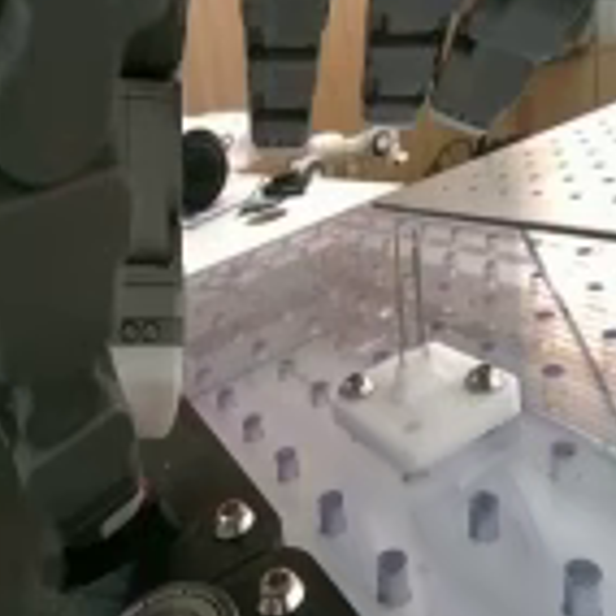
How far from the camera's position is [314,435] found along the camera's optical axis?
6.97 inches

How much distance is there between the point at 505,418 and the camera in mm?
161

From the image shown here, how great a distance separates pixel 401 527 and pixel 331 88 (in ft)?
9.571

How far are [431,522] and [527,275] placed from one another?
13.3 cm

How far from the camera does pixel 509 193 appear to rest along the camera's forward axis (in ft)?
1.190

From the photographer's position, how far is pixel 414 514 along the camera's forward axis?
0.461 feet

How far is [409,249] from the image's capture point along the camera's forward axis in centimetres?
31.1

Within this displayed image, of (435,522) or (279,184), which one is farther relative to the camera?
(279,184)

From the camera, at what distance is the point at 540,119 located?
118.36 inches

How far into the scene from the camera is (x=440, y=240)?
309 millimetres

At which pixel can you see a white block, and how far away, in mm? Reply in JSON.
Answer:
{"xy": [431, 409], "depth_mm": 160}

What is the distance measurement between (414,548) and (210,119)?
1.077 m

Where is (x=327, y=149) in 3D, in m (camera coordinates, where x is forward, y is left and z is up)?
(2.687, -0.082, 0.529)

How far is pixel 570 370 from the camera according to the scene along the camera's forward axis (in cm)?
17.7

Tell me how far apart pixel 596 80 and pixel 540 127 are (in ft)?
1.069

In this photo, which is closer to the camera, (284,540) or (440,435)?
(284,540)

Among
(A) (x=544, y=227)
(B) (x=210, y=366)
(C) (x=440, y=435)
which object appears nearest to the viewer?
(C) (x=440, y=435)

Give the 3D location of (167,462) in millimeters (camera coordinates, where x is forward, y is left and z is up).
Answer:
(153, 37, -31)
